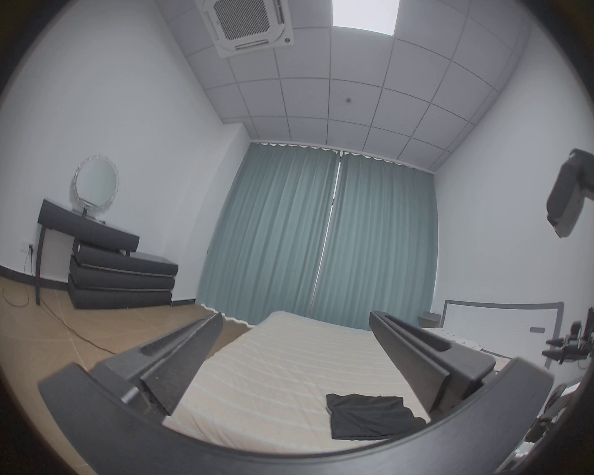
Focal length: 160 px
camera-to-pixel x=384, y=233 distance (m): 2.01
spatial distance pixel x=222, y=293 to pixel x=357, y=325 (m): 1.84
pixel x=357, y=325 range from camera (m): 1.78
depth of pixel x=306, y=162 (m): 2.42
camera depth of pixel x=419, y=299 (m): 1.74
